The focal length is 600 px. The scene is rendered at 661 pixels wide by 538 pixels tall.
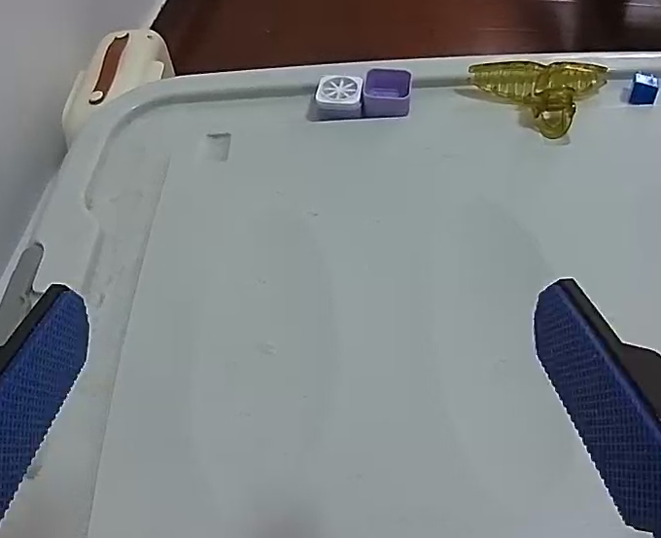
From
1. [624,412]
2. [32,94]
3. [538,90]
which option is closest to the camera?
[624,412]

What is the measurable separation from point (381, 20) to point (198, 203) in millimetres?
948

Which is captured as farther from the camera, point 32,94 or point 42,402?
point 32,94

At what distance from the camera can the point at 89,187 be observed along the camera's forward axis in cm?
36.7

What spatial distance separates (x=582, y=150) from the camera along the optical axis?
360 mm

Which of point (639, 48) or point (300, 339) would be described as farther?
point (639, 48)

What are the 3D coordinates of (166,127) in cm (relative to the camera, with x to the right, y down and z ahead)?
(-11.5, -9.6, 39.8)

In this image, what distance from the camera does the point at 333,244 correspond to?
0.333m

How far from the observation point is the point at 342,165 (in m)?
0.368

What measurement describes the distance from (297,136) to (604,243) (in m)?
0.204

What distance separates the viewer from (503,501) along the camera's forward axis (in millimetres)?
241

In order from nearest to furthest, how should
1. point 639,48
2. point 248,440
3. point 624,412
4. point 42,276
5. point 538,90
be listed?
point 624,412 < point 248,440 < point 42,276 < point 538,90 < point 639,48

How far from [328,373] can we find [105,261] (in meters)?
0.147

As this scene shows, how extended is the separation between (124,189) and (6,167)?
0.386 metres

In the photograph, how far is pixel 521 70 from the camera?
37.6 centimetres

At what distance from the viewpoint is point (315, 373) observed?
0.288 metres

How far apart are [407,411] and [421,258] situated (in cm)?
8.9

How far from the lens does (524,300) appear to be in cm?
30.2

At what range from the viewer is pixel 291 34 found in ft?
3.766

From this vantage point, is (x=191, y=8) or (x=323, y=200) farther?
(x=191, y=8)

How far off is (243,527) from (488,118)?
0.292 metres

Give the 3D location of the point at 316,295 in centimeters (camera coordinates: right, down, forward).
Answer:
(-0.7, 1.4, 31.4)

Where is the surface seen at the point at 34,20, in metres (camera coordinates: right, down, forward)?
(-0.383, -0.301, 0.649)
